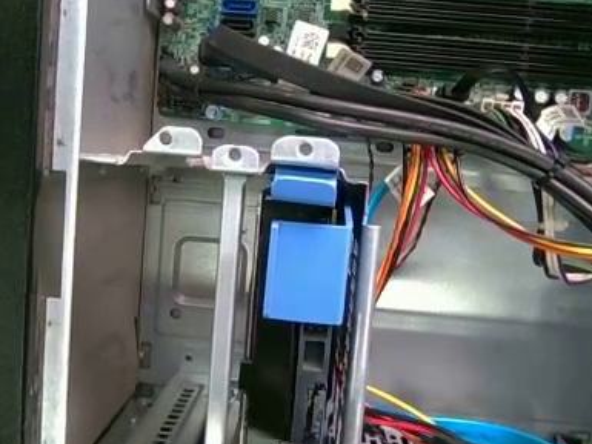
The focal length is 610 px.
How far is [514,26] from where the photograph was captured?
0.282 meters

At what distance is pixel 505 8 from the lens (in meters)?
0.283

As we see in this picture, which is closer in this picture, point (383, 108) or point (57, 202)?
point (57, 202)

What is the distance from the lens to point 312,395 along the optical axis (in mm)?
167

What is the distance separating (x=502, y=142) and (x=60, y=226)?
0.162m

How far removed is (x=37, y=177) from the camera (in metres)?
0.143

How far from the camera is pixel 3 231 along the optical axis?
143 mm

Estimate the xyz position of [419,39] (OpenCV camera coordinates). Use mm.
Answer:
(57, -85, 285)

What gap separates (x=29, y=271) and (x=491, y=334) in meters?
0.244

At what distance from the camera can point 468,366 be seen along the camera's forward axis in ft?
1.045

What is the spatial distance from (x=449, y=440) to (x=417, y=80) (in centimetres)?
16.7

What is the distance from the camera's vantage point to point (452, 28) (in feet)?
0.927

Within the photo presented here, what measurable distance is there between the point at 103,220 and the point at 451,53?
0.569ft

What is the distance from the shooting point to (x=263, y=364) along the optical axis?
0.165 meters

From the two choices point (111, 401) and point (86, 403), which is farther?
point (111, 401)

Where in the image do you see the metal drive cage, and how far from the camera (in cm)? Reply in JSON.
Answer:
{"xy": [199, 295], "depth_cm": 31.6}

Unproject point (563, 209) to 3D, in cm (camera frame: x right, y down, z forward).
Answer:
(10.6, -0.5, 24.3)

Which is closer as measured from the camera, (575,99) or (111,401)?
(111,401)
